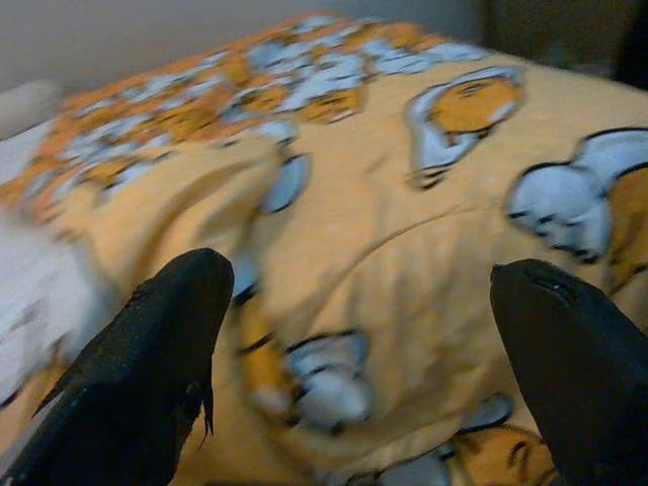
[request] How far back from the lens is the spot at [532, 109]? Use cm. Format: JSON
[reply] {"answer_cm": 47.8}
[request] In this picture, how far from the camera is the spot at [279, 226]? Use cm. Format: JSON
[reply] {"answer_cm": 44.4}
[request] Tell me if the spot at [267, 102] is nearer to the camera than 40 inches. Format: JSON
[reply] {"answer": true}
